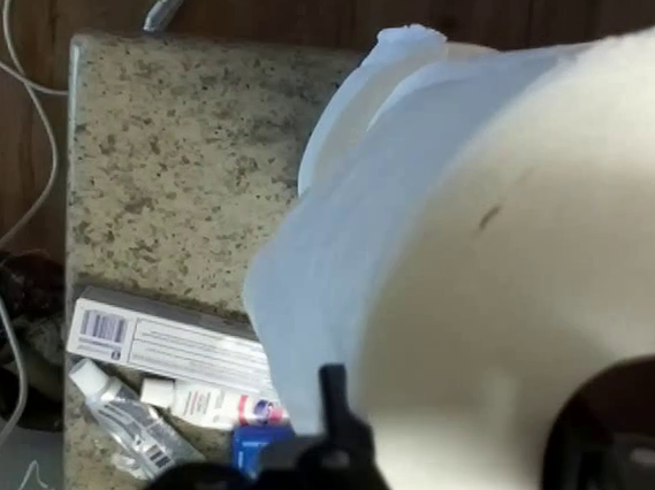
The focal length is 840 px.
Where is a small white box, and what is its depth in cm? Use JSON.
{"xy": [141, 334], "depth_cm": 48.4}
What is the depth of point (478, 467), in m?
0.150
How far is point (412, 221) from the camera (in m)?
0.140
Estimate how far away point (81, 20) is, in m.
1.264
